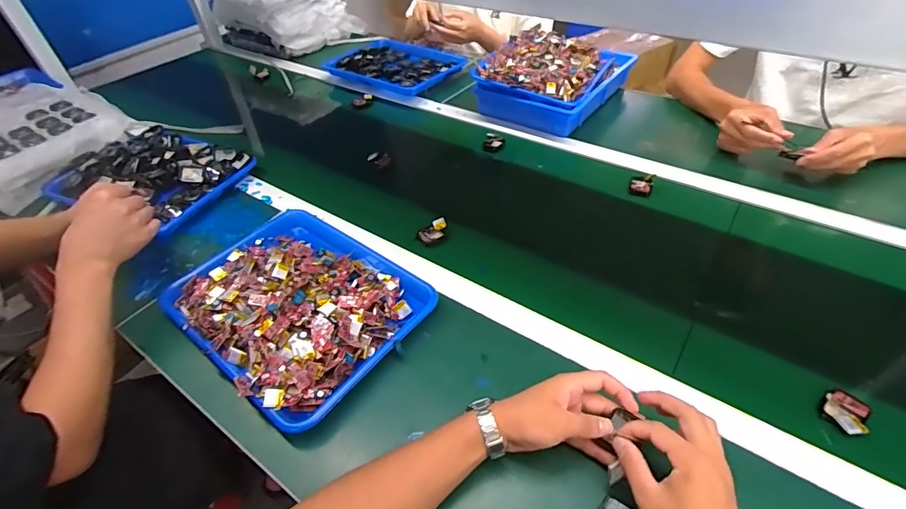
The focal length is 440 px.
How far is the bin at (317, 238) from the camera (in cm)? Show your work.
Endpoints: (257, 409), (403, 267)
True size ≈ 28.3 cm
Size in pixels = √((403 - 257)² + (409 - 267)²) = 204 px
Depth = focal length × true size / size in pixels = 440 × 28.3 / 204 = 61.0 cm
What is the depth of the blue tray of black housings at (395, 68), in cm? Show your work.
Endpoints: (323, 67), (467, 60)
True size ≈ 39.1 cm
Size in pixels = √((467 - 323)² + (67 - 60)²) = 144 px
Depth = focal length × true size / size in pixels = 440 × 39.1 / 144 = 119.5 cm
